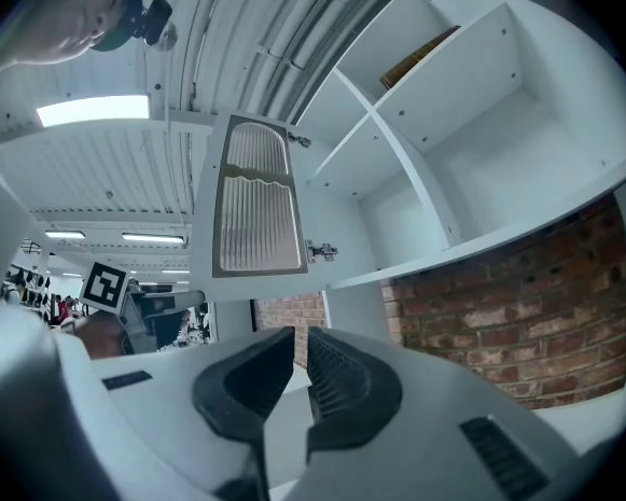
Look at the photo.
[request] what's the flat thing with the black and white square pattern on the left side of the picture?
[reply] it's a printed marker tag, like the ones used for tracking.
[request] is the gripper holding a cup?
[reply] no, it's empty
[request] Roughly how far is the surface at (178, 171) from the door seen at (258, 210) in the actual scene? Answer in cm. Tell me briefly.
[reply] Approximately 209.9 centimeters.
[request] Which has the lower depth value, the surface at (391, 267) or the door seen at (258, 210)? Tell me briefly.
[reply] Looks like the surface at (391, 267).
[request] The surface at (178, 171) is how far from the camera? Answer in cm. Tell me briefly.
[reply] Close to 153.1 centimeters.
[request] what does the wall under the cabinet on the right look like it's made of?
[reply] it looks like it's made of reddish-brown bricks.
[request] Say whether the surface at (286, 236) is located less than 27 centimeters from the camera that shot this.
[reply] no
